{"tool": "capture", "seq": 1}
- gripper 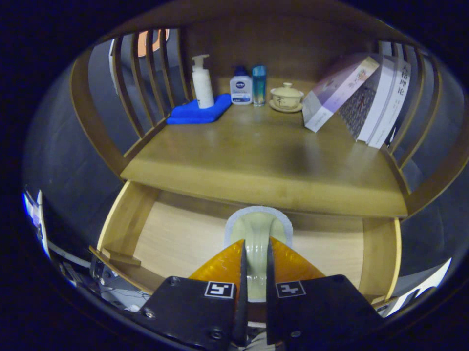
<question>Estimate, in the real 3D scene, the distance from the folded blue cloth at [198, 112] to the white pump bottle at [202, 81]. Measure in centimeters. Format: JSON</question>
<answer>{"answer_cm": 9.7}</answer>
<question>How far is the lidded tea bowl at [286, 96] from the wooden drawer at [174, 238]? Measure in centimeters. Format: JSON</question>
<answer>{"answer_cm": 43.4}</answer>
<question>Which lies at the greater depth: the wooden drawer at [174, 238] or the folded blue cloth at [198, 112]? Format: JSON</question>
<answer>{"answer": "folded blue cloth"}</answer>
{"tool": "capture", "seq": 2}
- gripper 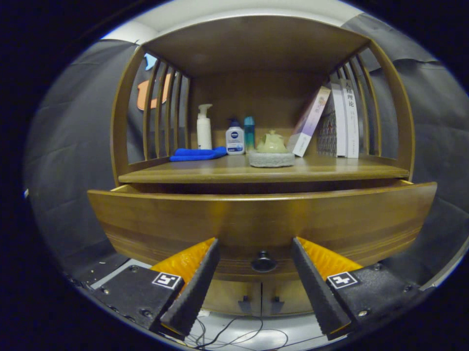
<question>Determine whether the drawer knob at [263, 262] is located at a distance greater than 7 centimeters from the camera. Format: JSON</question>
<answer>{"answer": true}</answer>
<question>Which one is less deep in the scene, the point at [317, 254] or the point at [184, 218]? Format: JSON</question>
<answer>{"answer": "point at [317, 254]"}</answer>
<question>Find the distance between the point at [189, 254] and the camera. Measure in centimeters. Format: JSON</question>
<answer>{"answer_cm": 11.1}</answer>
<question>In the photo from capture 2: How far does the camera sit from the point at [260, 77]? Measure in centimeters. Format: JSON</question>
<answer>{"answer_cm": 48.3}</answer>
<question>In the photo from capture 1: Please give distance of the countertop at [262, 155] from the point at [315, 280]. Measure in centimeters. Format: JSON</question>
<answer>{"answer_cm": 22.4}</answer>
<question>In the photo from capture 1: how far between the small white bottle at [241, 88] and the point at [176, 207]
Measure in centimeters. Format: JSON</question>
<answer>{"answer_cm": 37.4}</answer>
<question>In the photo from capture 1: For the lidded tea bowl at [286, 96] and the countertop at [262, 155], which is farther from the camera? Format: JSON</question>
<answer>{"answer": "lidded tea bowl"}</answer>
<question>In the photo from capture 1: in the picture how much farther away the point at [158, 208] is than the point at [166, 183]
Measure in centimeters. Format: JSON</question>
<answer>{"answer_cm": 9.3}</answer>
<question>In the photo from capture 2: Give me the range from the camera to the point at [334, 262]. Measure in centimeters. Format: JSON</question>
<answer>{"answer_cm": 8.1}</answer>
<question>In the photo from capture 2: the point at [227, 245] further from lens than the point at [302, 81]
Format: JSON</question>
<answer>{"answer": false}</answer>
